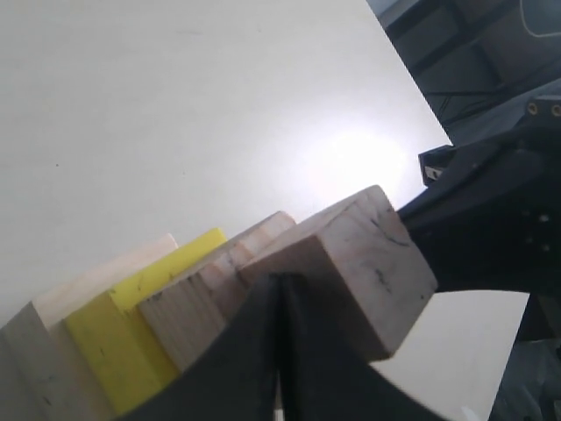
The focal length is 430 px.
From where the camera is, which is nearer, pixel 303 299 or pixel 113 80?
pixel 303 299

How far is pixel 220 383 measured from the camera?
6.7 centimetres

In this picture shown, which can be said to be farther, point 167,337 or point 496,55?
point 496,55

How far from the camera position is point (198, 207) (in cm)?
37.6

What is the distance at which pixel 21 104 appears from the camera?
0.312 metres

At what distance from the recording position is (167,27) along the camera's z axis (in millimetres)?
440

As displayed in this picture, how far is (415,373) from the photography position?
475 millimetres

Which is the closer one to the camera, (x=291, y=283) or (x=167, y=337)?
(x=291, y=283)

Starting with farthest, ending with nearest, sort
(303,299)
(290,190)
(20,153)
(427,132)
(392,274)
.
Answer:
(427,132) > (290,190) > (20,153) > (392,274) > (303,299)

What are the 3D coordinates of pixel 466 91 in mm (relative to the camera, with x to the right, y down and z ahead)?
(1273, -673, 2945)

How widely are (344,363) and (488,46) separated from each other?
12.182 ft

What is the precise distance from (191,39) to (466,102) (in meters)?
2.499

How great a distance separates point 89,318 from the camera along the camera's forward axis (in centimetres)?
17.7

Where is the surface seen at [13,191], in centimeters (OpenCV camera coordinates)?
(-17.4, 0.0, 28.6)

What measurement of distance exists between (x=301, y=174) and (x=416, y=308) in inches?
14.51

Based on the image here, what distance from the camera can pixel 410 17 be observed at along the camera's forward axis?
1781mm

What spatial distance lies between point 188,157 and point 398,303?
30.3cm

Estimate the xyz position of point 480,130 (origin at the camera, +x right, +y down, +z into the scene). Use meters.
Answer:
(1.018, -0.306, 2.191)

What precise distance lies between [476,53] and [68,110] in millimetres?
3684

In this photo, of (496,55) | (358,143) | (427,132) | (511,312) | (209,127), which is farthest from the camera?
(496,55)

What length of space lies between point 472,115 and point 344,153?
2.061 meters

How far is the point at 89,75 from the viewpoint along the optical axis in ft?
1.175

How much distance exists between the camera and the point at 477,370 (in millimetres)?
557
